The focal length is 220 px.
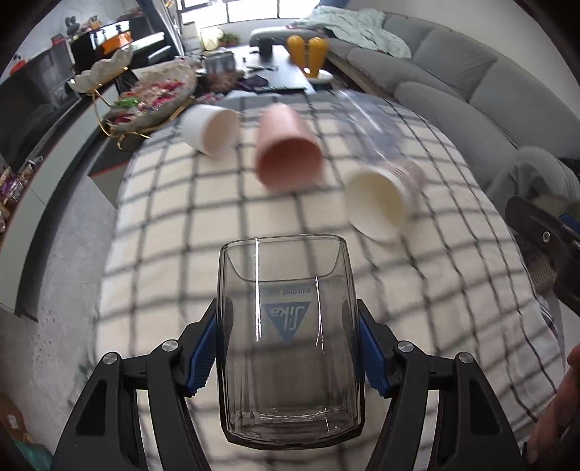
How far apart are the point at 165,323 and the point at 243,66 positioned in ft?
3.532

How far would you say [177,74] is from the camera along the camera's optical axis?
0.471 meters

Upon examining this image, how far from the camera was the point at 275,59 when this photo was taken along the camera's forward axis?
0.839 metres

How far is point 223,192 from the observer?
9.82 inches

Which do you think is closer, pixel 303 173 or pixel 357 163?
pixel 303 173

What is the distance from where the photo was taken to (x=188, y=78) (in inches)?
17.61

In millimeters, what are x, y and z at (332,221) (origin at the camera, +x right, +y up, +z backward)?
(47, 25, -231)

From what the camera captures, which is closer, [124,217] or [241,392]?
[241,392]

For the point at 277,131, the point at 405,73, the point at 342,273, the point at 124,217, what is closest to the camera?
the point at 342,273

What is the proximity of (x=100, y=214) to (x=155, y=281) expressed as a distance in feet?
3.721

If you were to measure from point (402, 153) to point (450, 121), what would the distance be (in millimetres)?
618

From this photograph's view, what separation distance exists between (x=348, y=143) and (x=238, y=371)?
0.313 m

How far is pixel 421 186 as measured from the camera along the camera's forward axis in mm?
200

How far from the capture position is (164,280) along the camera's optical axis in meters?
0.196

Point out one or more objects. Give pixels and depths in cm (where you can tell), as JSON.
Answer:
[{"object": "checked tablecloth", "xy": [174, 231], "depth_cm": 22.3}, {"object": "clear glass tumbler", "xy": [288, 333]}]

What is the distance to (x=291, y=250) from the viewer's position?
10.2 cm

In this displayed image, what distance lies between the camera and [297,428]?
65 millimetres

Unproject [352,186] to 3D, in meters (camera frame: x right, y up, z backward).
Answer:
(0.063, 0.057, -0.204)
